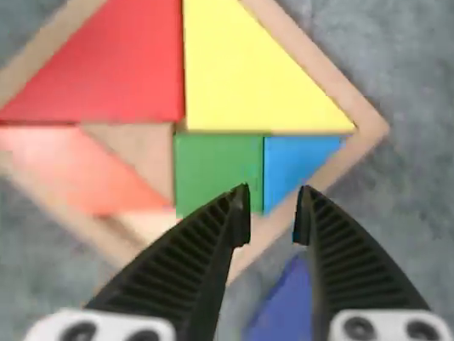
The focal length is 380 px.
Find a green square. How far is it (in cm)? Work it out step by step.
Location: (213, 162)
Endpoints: (175, 175), (262, 175)
Apparent size = 262 - 175 = 87 px
True size ≈ 3.4 cm
Distance from the camera = focal length × true size / apparent size = 380 × 3.4 / 87 = 14.9 cm
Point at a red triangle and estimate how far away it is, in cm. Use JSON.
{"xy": [116, 72], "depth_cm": 14.1}
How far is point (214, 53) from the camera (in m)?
0.144
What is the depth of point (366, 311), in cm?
7.8
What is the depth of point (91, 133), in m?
0.144
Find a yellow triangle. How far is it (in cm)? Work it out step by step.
Location: (246, 85)
Endpoints: (187, 113), (270, 35)
Apparent size = √((270 - 187)² + (113 - 35)²) = 114 px
True size ≈ 4.3 cm
Distance from the camera = focal length × true size / apparent size = 380 × 4.3 / 114 = 14.3 cm
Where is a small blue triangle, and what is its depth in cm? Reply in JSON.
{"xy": [292, 157], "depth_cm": 15.6}
